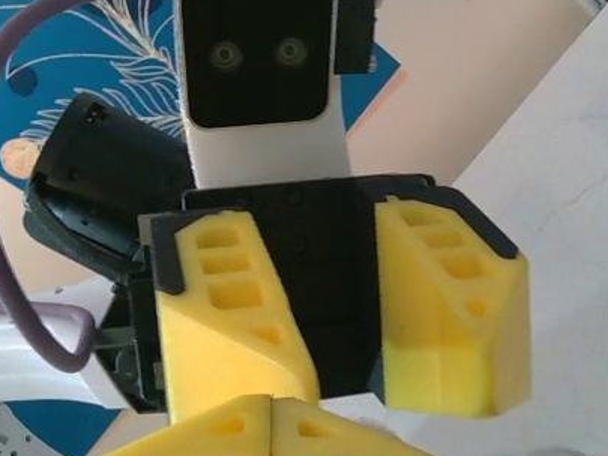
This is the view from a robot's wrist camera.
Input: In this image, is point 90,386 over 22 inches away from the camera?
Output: nope
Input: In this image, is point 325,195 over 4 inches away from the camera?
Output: yep
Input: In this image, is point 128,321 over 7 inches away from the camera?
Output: yep
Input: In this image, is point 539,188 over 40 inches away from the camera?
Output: nope
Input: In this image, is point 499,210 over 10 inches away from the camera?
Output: yep
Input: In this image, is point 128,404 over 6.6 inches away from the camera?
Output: yep
